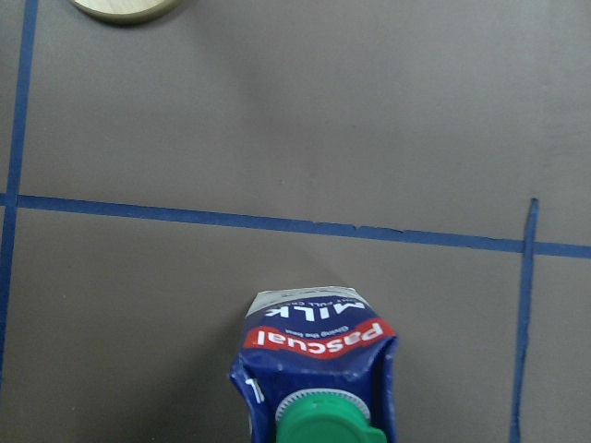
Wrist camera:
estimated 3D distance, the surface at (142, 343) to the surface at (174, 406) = 5 centimetres
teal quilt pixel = not in the image
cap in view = yep
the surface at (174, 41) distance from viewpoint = 33 centimetres
